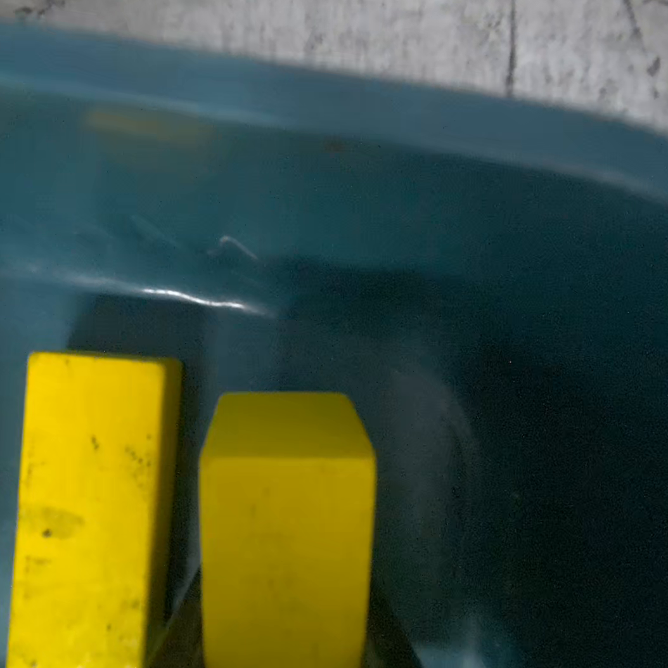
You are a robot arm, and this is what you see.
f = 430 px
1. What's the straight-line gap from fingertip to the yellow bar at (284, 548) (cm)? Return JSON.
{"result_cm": 3.8}
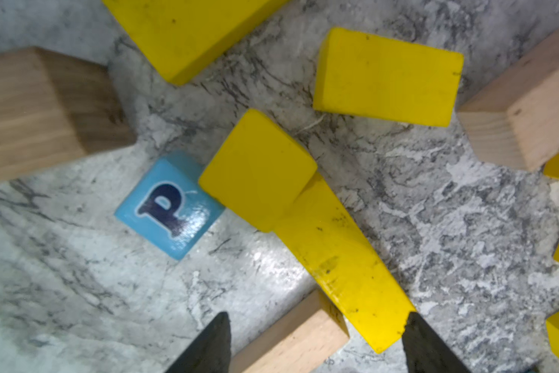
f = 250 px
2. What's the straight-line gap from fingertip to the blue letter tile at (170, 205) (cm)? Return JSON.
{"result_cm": 6.7}
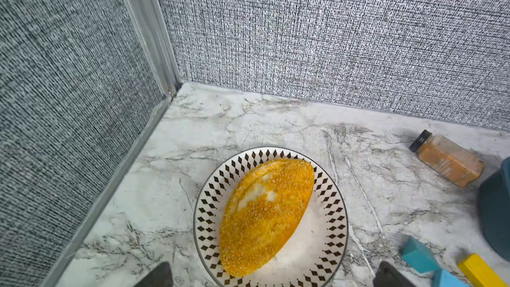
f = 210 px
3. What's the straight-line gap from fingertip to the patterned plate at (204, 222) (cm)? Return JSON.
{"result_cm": 19.5}
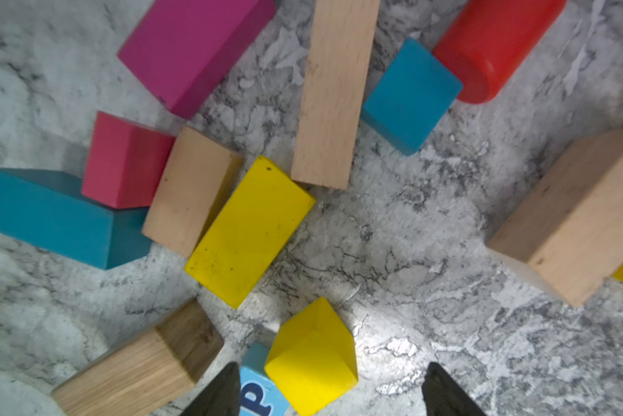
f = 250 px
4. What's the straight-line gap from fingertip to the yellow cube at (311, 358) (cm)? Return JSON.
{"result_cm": 1.0}
